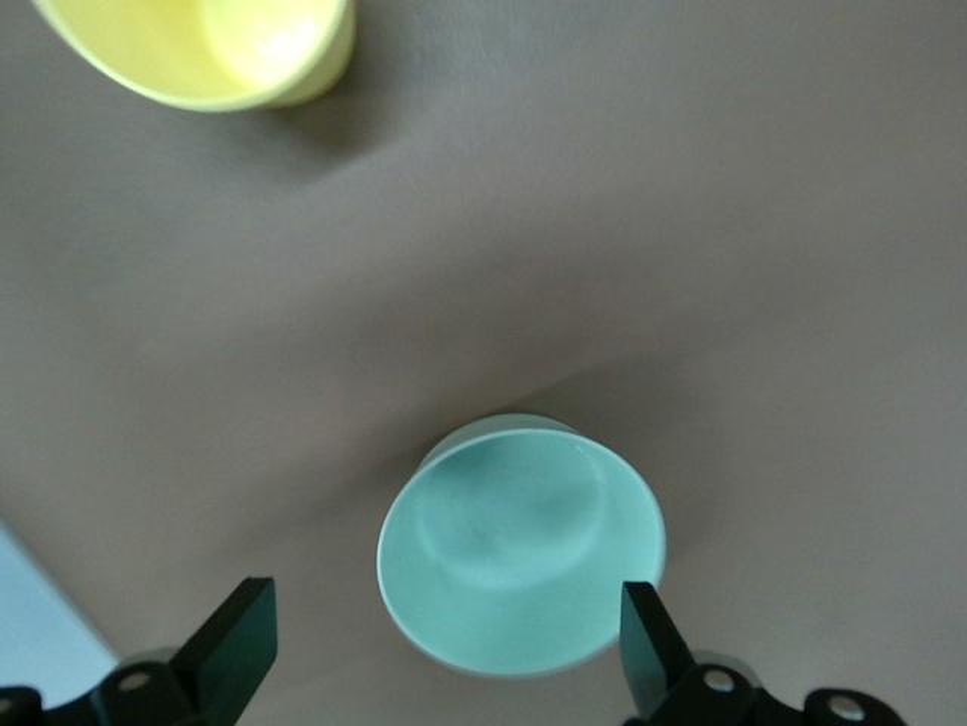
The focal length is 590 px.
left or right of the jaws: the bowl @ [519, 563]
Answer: right
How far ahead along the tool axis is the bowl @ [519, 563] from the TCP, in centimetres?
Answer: roughly 12.0 centimetres
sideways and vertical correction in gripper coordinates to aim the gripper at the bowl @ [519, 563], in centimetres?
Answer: 2.5 centimetres to the right / 4.4 centimetres down
